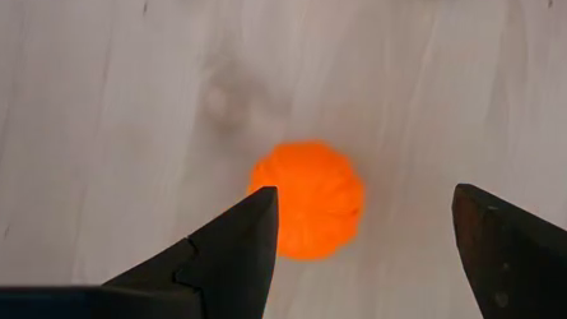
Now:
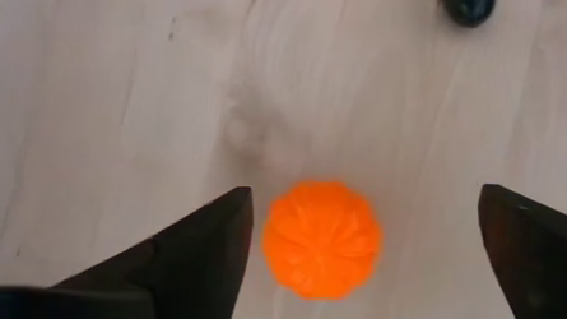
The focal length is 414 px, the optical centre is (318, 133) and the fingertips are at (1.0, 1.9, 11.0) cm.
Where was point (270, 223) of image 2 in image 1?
[252, 186]
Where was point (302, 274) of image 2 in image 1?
[285, 235]
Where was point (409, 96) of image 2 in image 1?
[387, 55]
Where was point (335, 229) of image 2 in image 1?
[318, 188]
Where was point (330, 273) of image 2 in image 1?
[314, 233]
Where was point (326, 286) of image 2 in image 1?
[310, 246]
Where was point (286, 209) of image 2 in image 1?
[267, 172]
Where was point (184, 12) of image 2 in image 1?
out of view
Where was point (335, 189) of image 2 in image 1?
[316, 148]
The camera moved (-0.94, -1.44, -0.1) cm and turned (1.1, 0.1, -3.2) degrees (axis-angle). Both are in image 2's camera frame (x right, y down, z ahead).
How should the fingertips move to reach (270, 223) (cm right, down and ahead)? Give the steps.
In image 1: (252, 186)
Lens distortion: small
Without the rotation = (252, 186) rotated by (-1.1, -0.1, 3.2) degrees = (248, 190)
Parallax in y = 190 - 223 = -33 px
Pixels from centre = 190 - 133 = 57 px
Depth = (focal length * move down - pixels from centre * move ahead) / parallax = (414 * (-1.44) - 57 * (-0.1)) / (-33) = (-596.16 - (-5.7)) / (-33) = -590.46 / (-33) = 17.9 cm
Right of the camera = (x - centre x) * depth / focal length = (270 - 318) * 17.9 / 414 = -2.1 cm
Down from the camera = (y - centre y) * depth / focal length = (223 - 133) * 17.9 / 414 = 3.9 cm
From the fingertips = (right, down, depth) - fingertips = (-2.1, 3.9, 17.9) - (1.0, 1.9, 11.0) = (-3.1, 2.0, 6.9) cm
Between the fingers? no
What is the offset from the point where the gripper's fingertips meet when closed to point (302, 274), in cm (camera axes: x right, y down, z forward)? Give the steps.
In image 1: (285, 235)
Lens distortion: small
Without the rotation = (285, 235) rotated by (-1.1, -0.1, 3.2) degrees = (278, 241)
Parallax in y = 241 - 274 = -33 px
Pixels from centre = 241 - 133 = 108 px
Depth = (focal length * move down - pixels from centre * move ahead) / parallax = (414 * (-1.44) - 108 * (-0.1)) / (-33) = (-596.16 - (-10.8)) / (-33) = -585.36 / (-33) = 17.7 cm
Right of the camera = (x - centre x) * depth / focal length = (302 - 318) * 17.7 / 414 = -0.7 cm
Down from the camera = (y - centre y) * depth / focal length = (274 - 133) * 17.7 / 414 = 6.0 cm
From the fingertips = (right, down, depth) - fingertips = (-0.7, 6.0, 17.7) - (1.0, 1.9, 11.0) = (-1.7, 4.1, 6.7) cm
Between the fingers? no
